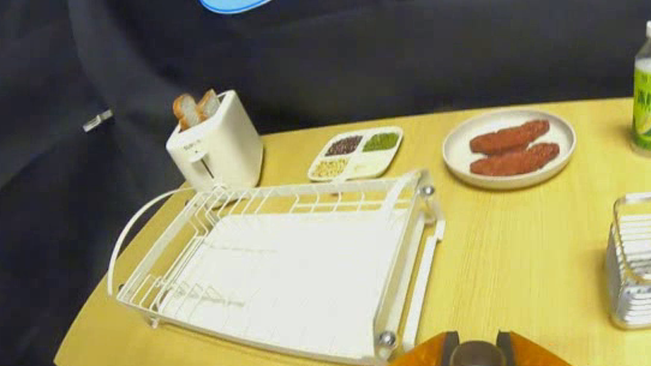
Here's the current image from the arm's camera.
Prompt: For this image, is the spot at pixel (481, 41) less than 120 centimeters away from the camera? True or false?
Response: True

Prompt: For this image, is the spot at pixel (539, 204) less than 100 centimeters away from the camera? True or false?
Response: True

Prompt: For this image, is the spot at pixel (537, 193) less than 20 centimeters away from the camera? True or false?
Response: False

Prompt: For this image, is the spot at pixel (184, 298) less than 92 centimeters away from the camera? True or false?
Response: True

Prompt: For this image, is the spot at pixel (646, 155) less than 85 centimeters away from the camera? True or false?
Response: True

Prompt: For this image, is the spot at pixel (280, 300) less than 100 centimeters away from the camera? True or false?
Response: True

